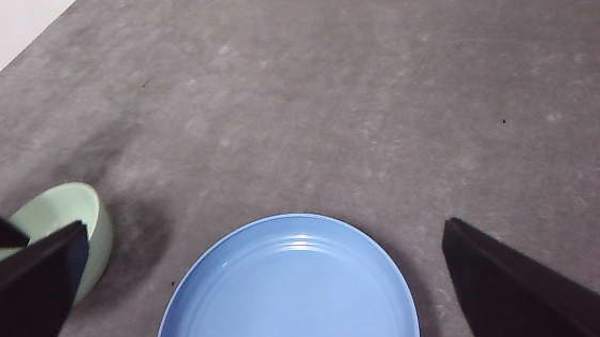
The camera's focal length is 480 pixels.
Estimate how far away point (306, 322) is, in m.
0.377
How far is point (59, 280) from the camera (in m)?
0.108
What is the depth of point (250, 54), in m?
0.662
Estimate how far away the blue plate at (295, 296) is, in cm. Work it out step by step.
Actual span ≈ 18.9 cm
Edge pixels: (173, 295), (410, 295)
Apparent span = 410 − 173 = 237 px
Distance from the camera = focal length × actual span / apparent span = 480 × 18.9 / 237 = 38.3 cm
